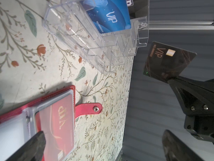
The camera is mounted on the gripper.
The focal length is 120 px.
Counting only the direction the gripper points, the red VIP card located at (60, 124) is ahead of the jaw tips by 0.043 meters.
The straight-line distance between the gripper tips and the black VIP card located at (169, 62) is 0.142 meters.
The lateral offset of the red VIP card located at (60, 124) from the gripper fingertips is 0.055 meters to the left.
